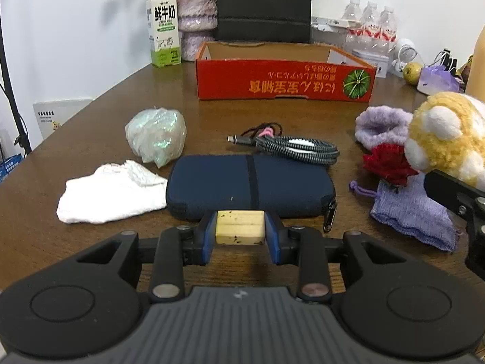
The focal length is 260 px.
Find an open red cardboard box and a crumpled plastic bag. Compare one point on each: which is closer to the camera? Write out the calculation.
Open red cardboard box: pixel (284, 80), depth ≈ 41.5 cm
Crumpled plastic bag: pixel (156, 136), depth ≈ 23.6 cm
Comparison: 23.6 < 41.5
Closer to the camera: crumpled plastic bag
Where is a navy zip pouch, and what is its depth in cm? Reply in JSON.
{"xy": [250, 186], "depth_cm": 19.7}
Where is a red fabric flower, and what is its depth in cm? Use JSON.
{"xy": [388, 165], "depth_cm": 22.5}
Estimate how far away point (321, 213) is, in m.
0.20
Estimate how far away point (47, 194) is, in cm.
21.8
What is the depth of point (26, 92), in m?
0.92
